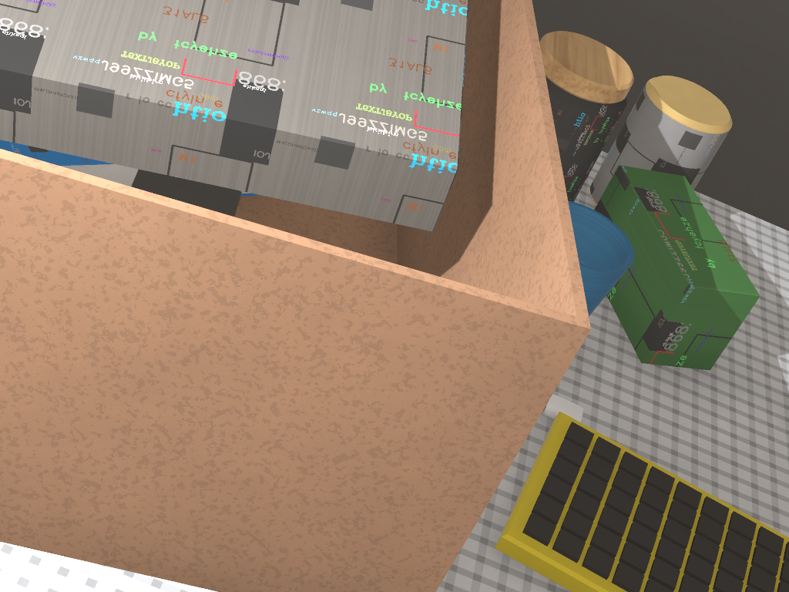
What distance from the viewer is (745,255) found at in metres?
1.158

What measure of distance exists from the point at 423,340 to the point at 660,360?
0.427 metres

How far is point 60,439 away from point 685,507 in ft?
1.319

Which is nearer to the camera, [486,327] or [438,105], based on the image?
[486,327]

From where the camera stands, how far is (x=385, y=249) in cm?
97.5

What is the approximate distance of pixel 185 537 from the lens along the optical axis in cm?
67.6

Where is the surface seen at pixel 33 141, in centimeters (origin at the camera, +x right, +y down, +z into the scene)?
(-19.1, -8.2, 73.8)

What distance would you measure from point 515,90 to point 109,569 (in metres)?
0.345

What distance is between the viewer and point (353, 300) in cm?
58.5

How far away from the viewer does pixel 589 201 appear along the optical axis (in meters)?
1.134

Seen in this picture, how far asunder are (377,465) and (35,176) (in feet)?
0.684

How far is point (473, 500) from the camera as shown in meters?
0.661

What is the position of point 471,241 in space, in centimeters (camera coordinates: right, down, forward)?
(4.4, -3.1, 79.7)

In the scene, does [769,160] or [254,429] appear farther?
[769,160]

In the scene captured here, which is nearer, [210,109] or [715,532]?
[210,109]

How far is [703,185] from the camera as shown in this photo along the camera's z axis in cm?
327.6

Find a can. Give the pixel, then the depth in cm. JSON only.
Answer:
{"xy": [668, 132], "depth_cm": 106.3}

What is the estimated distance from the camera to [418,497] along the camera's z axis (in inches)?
25.96
